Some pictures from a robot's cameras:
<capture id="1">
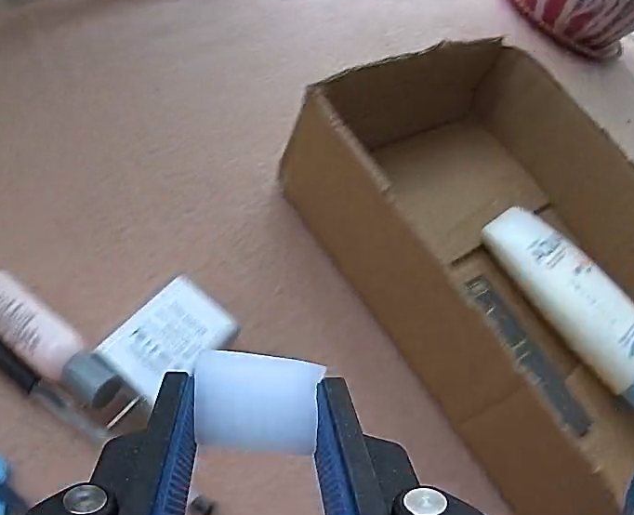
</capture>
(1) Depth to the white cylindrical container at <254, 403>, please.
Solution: approximately 0.118 metres
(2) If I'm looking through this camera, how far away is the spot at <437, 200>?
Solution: approximately 0.313 metres
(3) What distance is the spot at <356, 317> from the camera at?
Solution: approximately 0.265 metres
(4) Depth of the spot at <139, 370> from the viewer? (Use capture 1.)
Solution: approximately 0.199 metres
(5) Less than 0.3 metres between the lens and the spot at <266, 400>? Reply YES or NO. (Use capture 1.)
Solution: YES
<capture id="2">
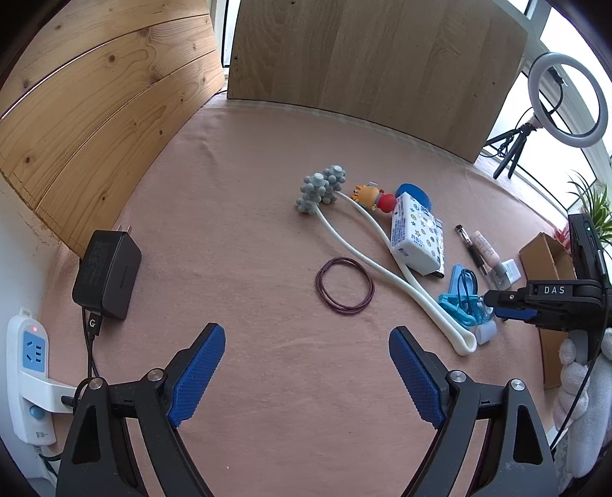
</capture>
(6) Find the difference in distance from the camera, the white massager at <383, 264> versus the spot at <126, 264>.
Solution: approximately 0.071 metres
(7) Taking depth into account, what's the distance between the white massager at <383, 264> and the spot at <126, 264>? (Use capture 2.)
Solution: approximately 0.233 metres
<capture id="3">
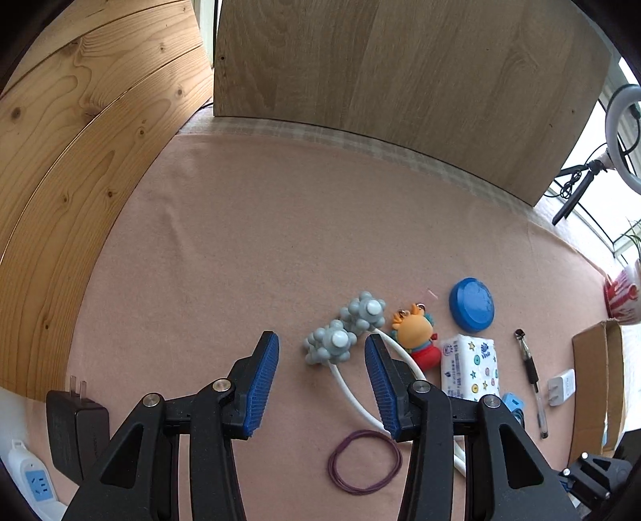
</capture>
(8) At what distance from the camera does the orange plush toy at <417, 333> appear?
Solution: approximately 0.160 metres
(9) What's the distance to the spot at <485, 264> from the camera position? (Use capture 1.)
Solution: approximately 0.298 metres
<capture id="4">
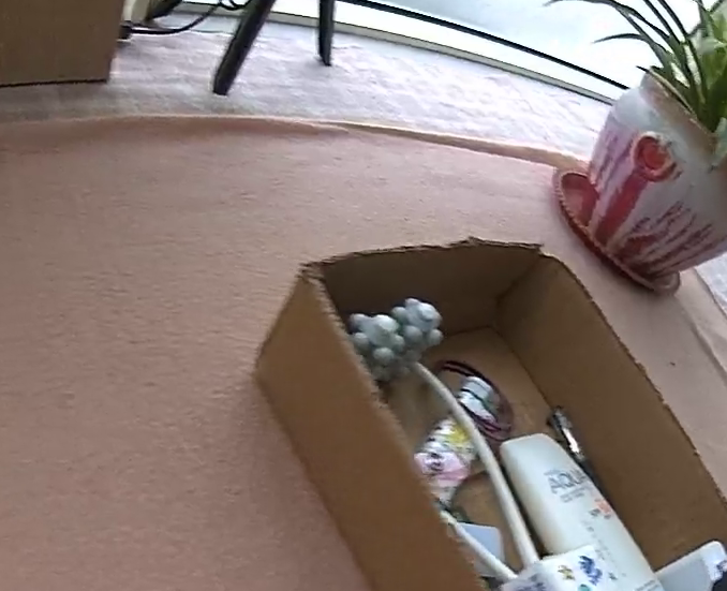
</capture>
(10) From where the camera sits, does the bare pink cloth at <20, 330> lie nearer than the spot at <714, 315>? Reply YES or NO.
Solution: YES
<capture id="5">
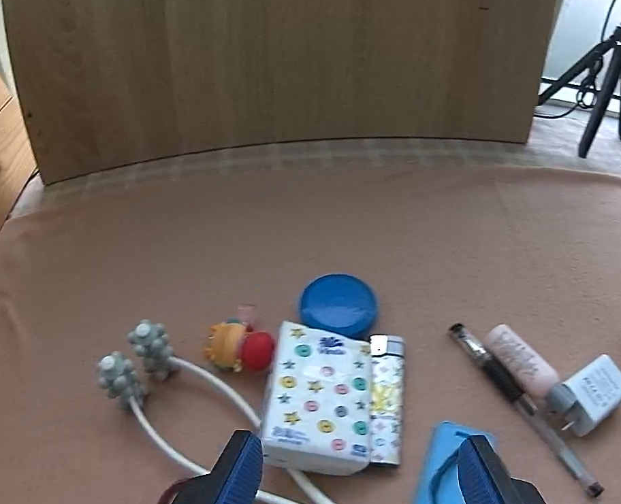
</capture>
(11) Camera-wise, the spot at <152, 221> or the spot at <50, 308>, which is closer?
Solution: the spot at <50, 308>
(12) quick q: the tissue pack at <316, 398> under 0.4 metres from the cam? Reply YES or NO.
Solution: YES
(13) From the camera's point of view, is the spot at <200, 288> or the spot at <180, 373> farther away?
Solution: the spot at <200, 288>
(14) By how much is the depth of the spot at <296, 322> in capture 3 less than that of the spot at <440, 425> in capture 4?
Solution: 0.125 metres
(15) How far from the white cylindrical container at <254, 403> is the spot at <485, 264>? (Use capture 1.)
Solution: approximately 0.210 metres
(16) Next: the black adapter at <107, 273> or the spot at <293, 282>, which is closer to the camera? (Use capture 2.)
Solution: the black adapter at <107, 273>
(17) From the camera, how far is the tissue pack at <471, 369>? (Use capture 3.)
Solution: approximately 0.137 metres
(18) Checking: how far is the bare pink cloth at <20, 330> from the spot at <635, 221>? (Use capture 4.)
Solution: approximately 0.455 metres
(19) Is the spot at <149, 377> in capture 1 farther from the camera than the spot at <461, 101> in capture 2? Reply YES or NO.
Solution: NO
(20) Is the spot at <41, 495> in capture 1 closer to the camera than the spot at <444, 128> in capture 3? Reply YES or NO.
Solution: YES
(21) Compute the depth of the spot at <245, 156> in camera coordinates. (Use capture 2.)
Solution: approximately 0.265 metres
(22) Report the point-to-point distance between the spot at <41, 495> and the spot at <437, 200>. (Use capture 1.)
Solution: approximately 0.245 metres
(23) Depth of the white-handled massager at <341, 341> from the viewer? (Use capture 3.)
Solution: approximately 0.120 metres
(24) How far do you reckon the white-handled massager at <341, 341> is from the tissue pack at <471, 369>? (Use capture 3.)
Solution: approximately 0.099 metres
